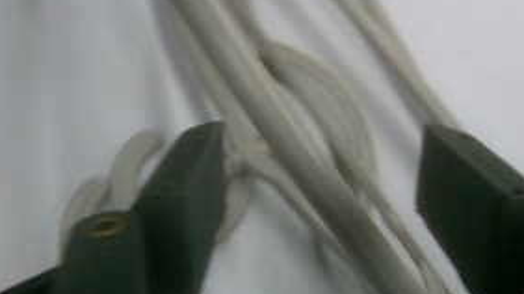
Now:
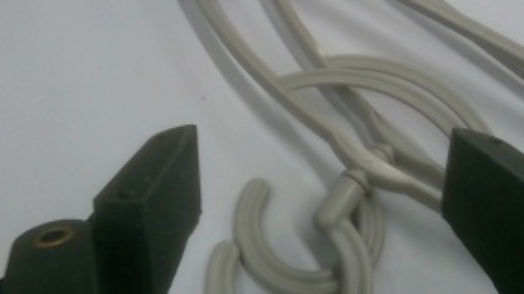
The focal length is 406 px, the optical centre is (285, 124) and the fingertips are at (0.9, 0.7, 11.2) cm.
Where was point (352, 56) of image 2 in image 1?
[285, 47]
